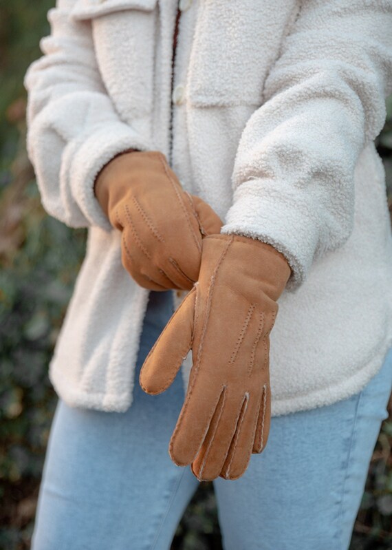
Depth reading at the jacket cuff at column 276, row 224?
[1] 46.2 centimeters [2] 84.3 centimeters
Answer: [2] 84.3 centimeters
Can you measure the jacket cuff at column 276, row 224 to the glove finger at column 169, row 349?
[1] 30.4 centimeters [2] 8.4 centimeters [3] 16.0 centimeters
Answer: [3] 16.0 centimeters
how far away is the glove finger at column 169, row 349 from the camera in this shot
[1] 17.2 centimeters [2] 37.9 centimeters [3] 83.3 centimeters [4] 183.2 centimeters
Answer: [3] 83.3 centimeters
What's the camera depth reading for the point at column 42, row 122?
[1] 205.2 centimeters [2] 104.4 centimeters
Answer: [2] 104.4 centimeters
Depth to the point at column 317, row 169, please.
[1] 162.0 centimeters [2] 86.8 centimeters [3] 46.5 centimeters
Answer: [2] 86.8 centimeters
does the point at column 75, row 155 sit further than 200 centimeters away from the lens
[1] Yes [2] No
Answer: [2] No
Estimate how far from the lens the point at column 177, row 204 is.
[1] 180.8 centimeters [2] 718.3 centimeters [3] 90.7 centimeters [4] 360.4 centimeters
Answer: [3] 90.7 centimeters
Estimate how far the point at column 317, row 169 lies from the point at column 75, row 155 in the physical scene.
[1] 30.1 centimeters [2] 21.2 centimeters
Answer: [1] 30.1 centimeters
